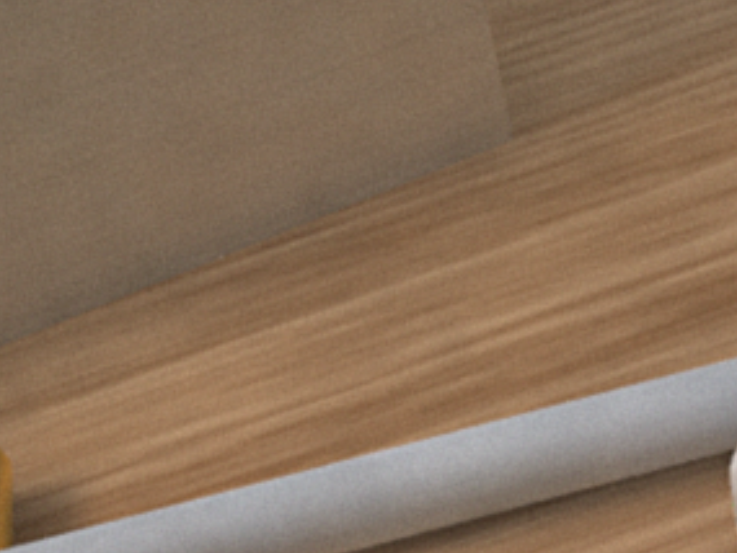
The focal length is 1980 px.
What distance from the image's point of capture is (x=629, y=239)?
63.8 cm

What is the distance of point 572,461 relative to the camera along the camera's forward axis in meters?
0.54

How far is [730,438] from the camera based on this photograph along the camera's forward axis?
0.54 metres

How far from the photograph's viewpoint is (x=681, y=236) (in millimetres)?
634

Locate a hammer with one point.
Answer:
[275, 525]

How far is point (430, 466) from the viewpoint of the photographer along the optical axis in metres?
0.54

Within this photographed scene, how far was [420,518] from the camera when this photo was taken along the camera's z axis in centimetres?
54.4

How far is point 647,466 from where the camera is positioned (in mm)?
545

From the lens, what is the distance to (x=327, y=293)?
2.134 feet

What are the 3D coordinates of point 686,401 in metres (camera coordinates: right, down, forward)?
(0.087, 0.034, 0.540)
